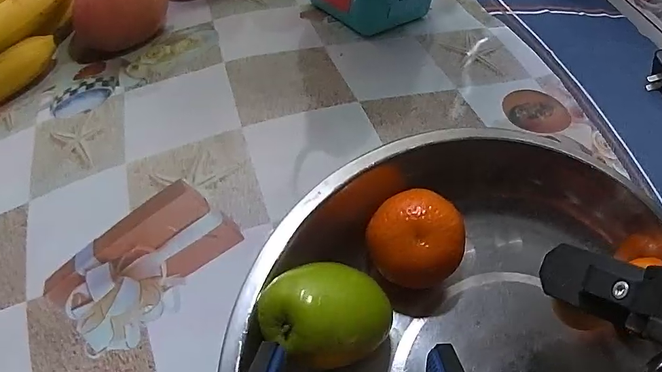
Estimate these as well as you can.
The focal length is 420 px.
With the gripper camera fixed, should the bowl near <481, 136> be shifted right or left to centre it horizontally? left
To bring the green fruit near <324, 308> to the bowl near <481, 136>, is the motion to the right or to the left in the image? right
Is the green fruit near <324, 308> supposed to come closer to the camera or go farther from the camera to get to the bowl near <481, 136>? farther
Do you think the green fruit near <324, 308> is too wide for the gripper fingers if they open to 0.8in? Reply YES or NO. YES
